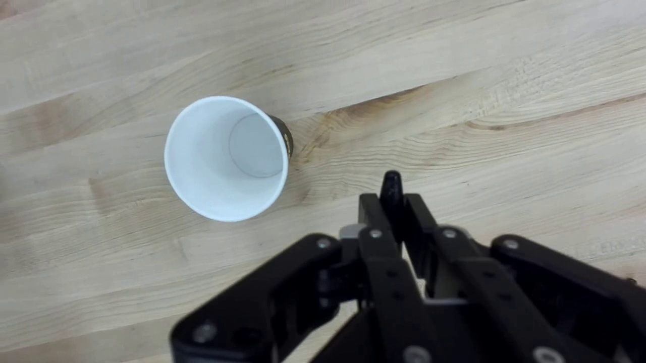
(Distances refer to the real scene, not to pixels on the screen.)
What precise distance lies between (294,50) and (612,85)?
0.922 feet

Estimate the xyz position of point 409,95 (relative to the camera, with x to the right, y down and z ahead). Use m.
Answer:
(0.077, -0.081, 0.339)

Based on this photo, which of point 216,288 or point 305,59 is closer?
point 305,59

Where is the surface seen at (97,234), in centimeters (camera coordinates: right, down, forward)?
(-24.3, 5.5, 39.7)

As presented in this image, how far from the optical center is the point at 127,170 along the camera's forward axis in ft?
1.242

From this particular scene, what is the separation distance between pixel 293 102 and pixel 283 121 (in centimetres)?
2.0

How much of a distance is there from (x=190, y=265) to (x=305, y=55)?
0.808ft

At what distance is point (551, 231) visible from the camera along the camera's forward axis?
13.84 inches

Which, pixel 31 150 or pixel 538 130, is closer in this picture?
pixel 538 130

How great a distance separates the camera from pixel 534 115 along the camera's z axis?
33.3 centimetres

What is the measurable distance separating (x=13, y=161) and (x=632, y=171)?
60.5cm

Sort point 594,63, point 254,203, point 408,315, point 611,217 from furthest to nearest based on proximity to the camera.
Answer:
point 611,217 → point 594,63 → point 254,203 → point 408,315

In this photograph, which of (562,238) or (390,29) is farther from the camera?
(562,238)

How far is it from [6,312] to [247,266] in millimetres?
295

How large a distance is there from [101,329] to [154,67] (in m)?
0.300

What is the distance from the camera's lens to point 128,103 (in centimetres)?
36.4

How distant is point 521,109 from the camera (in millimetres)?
333

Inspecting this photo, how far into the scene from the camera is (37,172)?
1.275 feet

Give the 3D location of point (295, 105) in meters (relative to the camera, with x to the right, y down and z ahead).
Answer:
(-0.028, -0.074, 0.350)

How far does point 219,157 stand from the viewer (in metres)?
0.331

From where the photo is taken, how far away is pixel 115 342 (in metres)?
0.422

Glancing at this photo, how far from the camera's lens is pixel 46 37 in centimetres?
35.8

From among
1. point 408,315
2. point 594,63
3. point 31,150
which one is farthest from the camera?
point 31,150
